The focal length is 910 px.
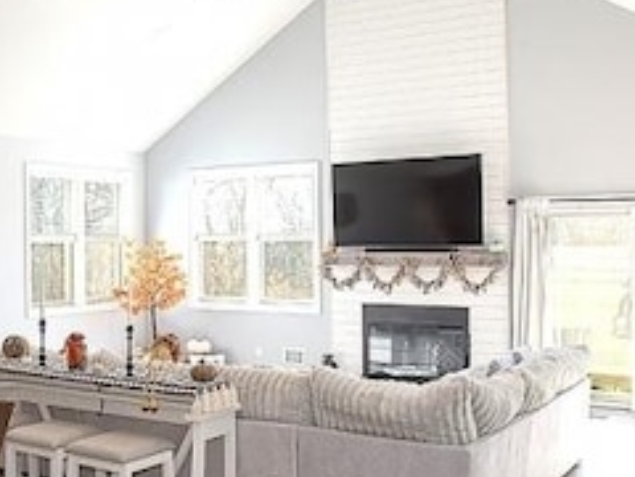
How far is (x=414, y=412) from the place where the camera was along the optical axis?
458cm

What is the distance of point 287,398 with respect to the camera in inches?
195

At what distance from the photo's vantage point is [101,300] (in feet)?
34.2

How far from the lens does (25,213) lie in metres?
9.37

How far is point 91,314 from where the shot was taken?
10210 mm

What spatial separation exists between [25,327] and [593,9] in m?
6.34

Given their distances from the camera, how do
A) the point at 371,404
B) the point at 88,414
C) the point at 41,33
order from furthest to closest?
the point at 41,33 → the point at 88,414 → the point at 371,404

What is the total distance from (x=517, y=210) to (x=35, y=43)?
4.86 metres

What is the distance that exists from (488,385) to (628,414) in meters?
4.69

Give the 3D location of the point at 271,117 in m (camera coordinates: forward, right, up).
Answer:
(10.74, -0.57, 1.38)

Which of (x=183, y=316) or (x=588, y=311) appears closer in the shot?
(x=588, y=311)

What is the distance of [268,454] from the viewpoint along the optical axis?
5.00m

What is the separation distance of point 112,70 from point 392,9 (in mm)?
3029

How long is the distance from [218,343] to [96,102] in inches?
127

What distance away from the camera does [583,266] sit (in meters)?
9.20

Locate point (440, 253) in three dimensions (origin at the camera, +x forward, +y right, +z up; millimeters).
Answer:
(9581, 1210, -168)

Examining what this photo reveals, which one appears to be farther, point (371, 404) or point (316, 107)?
point (316, 107)

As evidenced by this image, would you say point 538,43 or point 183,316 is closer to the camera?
point 538,43

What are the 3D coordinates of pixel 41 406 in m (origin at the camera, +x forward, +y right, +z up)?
(5.42, -1.71, -1.04)

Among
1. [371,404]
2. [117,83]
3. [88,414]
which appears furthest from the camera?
[117,83]

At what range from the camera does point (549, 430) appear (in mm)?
5908

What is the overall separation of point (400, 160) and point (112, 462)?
234 inches

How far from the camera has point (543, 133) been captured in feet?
30.4
